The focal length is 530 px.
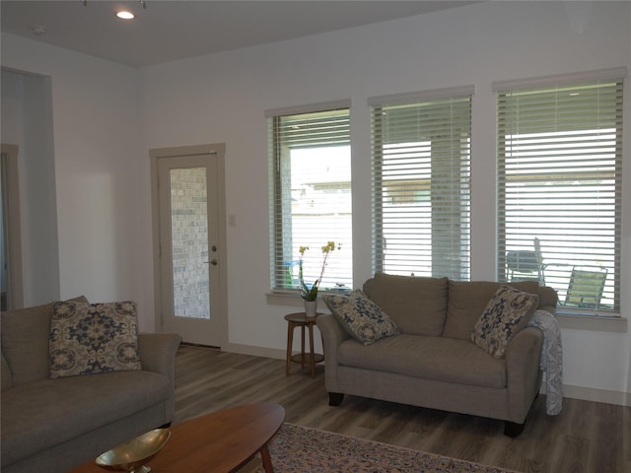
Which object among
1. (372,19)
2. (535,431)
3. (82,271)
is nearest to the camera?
(535,431)

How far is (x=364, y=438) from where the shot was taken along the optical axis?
10.9 ft

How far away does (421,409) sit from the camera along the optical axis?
3.84 meters

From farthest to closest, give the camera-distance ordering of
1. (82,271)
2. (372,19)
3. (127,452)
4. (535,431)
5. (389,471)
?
(82,271) → (372,19) → (535,431) → (389,471) → (127,452)

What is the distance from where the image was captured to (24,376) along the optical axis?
10.3ft

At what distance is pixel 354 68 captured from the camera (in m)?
4.82

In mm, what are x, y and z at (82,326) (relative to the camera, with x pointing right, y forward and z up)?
(-1470, 3344, -569)

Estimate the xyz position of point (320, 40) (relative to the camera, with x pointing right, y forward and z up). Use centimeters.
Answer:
(5, 497, 183)

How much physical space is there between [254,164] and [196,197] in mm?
860

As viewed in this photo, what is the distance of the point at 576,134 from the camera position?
157 inches

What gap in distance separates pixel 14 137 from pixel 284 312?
3.30 m

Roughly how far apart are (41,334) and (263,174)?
266 centimetres

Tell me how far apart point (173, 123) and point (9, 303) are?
2545mm

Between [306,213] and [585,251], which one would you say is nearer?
[585,251]

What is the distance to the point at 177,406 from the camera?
13.1ft

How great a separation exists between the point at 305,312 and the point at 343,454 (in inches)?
76.5

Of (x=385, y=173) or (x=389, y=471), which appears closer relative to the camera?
(x=389, y=471)

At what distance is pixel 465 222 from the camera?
4.41 metres

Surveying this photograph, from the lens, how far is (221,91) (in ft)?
18.3

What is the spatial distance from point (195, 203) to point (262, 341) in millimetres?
1680

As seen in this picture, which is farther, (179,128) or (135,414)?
(179,128)

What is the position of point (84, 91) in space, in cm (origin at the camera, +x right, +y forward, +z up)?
(-241, 553, 152)

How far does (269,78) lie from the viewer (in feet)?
17.3
